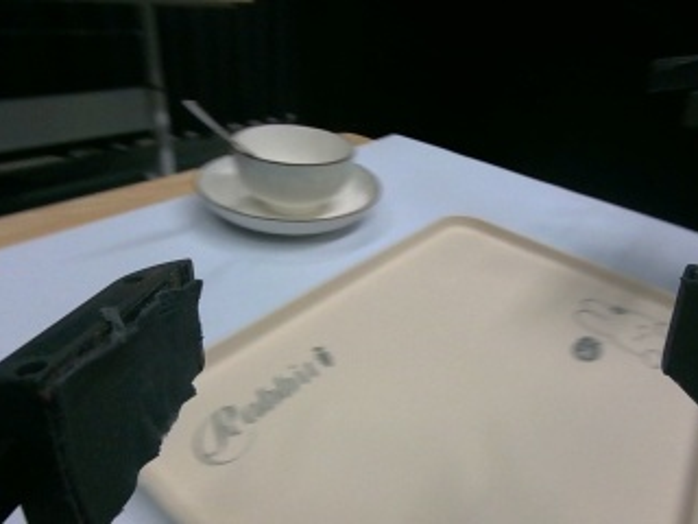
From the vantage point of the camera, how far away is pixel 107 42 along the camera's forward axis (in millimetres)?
1855

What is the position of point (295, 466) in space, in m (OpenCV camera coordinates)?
(-0.027, 0.104, 0.243)

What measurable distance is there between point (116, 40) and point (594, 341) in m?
2.067

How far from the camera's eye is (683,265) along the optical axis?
1.519 feet

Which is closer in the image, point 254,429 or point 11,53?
point 254,429

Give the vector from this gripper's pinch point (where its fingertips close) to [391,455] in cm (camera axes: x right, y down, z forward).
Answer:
(0.4, 9.5, 13.8)

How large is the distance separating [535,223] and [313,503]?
1.325 feet

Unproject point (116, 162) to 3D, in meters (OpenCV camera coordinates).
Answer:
(-1.031, -0.444, 2.200)

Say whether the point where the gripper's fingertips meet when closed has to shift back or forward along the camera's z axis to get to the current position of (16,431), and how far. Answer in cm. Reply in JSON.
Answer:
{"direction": "back", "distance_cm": 5.4}

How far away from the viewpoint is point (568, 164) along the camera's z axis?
3.720 feet

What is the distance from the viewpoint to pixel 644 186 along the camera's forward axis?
38.58 inches

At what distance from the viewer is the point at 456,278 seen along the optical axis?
0.406 meters

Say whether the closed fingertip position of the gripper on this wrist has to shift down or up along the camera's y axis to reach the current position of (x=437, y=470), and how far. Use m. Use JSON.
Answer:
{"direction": "down", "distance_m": 0.102}

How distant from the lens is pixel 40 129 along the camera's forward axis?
1.626m

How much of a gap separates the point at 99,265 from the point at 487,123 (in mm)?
1159

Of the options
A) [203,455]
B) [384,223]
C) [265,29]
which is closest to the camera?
[203,455]

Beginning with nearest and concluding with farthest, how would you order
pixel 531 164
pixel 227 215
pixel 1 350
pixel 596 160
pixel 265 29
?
1. pixel 1 350
2. pixel 227 215
3. pixel 596 160
4. pixel 531 164
5. pixel 265 29

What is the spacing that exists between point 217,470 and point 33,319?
0.181m

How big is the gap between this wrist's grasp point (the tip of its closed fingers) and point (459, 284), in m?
0.295

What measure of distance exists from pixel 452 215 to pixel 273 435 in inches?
13.35

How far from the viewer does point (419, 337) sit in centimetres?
33.6

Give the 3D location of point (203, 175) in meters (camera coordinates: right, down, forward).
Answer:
(-0.142, -0.085, 0.481)

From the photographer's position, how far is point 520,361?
320mm

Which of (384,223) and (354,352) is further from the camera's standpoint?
(384,223)

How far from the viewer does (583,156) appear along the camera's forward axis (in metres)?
1.096

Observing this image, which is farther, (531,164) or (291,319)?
(531,164)

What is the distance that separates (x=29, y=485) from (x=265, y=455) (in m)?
0.201
